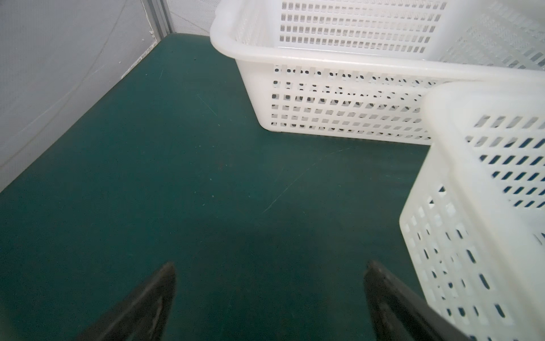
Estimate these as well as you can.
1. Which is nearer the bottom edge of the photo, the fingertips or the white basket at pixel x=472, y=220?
The fingertips
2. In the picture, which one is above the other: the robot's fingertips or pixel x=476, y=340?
The robot's fingertips
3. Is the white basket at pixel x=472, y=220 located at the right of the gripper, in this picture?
Yes
